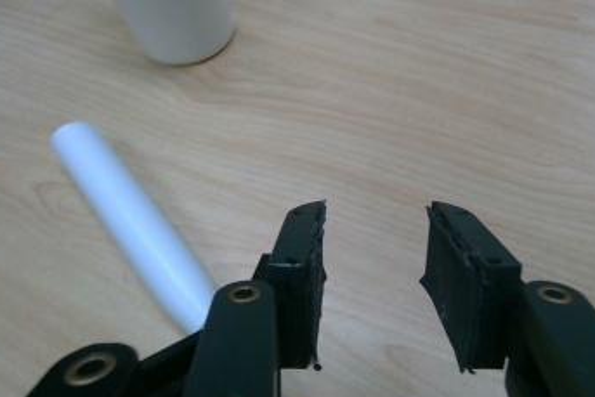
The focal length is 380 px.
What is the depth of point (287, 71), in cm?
26.3
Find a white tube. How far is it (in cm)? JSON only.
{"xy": [172, 273], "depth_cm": 16.4}
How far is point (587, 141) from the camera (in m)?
0.218
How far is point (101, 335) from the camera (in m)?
0.169
